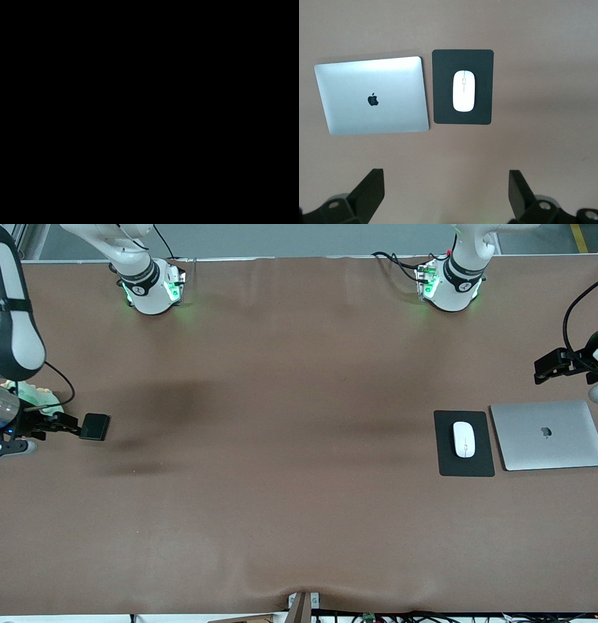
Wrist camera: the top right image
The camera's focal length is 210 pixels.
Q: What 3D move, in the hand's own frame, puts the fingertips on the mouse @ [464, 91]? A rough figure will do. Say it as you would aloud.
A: Two centimetres to the right / five centimetres up / forty centimetres forward.
